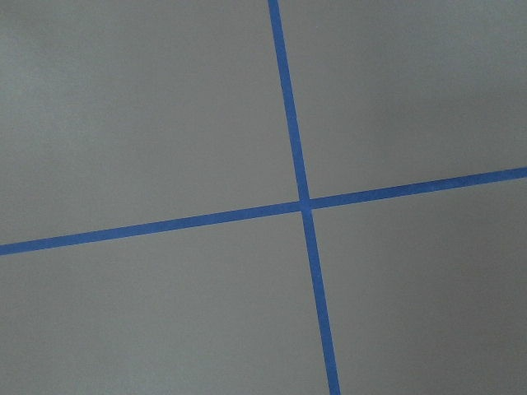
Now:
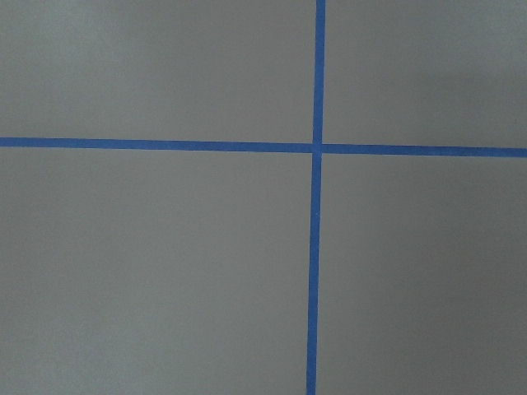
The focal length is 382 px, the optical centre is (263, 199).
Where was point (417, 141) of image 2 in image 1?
[412, 178]
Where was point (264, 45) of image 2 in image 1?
[229, 106]
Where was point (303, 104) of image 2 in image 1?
[282, 161]
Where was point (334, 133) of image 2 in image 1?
[321, 186]
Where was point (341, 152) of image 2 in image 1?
[332, 205]
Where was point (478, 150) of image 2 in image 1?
[480, 176]
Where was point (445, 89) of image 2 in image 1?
[432, 117]
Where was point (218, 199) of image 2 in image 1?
[209, 278]
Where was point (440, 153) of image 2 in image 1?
[440, 187]
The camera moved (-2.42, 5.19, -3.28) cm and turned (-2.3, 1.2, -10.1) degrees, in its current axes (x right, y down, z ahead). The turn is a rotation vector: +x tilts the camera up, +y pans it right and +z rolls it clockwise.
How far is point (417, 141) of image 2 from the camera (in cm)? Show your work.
Match in image 1: (412, 178)
Lens distortion: small
With the camera's turn undone = (412, 178) rotated by (2.3, -1.2, 10.1) degrees = (406, 189)
Parallax in y = 189 - 141 = 48 px
Pixels from centre = 189 - 199 = -10 px
Depth = (focal length * move down - pixels from centre * move ahead) / parallax = (382 * 5.19 - (-10) * (-3.28)) / 48 = (1982.58 - 32.8) / 48 = 1949.78 / 48 = 40.6 cm
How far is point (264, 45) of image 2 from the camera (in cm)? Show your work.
Match in image 1: (229, 106)
Lens distortion: small
With the camera's turn undone = (229, 106) rotated by (2.3, -1.2, 10.1) degrees = (239, 84)
Parallax in y = 84 - 45 = 39 px
Pixels from centre = 84 - 199 = -115 px
Depth = (focal length * move down - pixels from centre * move ahead) / parallax = (382 * 5.19 - (-115) * (-3.28)) / 39 = (1982.58 - 377.2) / 39 = 1605.38 / 39 = 41.2 cm
